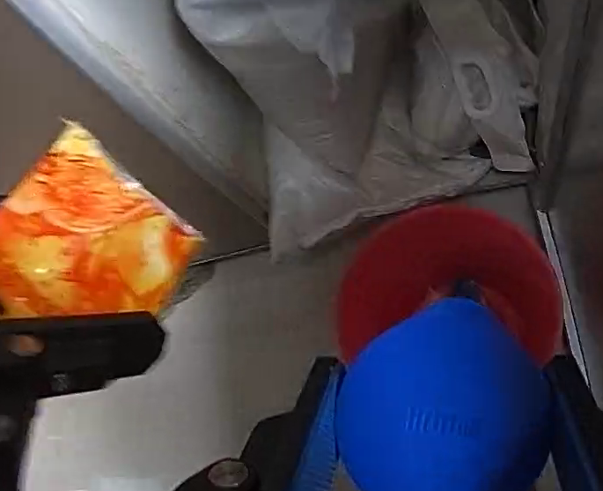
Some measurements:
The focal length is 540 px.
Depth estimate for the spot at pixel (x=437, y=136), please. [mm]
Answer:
Close to 604mm.
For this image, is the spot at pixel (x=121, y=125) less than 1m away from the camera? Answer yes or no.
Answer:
Yes.
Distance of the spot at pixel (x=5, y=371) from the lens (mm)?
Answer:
Somewhere near 97mm.
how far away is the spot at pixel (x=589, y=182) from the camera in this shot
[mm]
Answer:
Somewhere near 407mm.
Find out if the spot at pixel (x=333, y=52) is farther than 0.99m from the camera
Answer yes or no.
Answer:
No.
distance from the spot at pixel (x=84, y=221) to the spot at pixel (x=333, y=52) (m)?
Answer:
That's roughly 0.337m.
